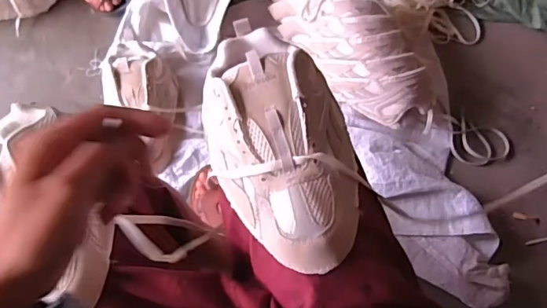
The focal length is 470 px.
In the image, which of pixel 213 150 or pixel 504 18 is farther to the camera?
pixel 504 18

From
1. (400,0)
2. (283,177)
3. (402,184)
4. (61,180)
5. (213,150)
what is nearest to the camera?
(61,180)

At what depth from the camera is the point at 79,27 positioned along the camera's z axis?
1.07m

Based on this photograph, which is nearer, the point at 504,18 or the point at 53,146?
the point at 53,146

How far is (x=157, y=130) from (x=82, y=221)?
0.264ft

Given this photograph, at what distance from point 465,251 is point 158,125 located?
0.75 meters

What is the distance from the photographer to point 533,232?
95.5 centimetres

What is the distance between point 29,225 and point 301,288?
0.26 m

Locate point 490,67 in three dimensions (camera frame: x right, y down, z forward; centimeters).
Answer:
(48.7, -19.3, 105.7)

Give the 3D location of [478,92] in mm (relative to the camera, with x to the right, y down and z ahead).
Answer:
(448, -135, 1031)

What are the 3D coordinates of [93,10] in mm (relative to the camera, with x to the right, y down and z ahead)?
(-419, -334, 1096)

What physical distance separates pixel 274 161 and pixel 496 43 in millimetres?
830

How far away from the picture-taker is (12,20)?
105.9 cm

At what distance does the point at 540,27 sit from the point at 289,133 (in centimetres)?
85.7

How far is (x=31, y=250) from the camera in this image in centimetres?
25.9

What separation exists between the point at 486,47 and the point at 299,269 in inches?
33.45

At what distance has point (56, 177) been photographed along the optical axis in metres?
0.27

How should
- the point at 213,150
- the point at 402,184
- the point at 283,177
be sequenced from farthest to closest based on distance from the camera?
the point at 402,184
the point at 213,150
the point at 283,177

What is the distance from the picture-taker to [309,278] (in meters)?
0.43

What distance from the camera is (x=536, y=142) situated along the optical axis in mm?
1009

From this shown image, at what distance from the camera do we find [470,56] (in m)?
1.05

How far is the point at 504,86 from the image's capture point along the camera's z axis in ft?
3.48

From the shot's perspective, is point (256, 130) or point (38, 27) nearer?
point (256, 130)
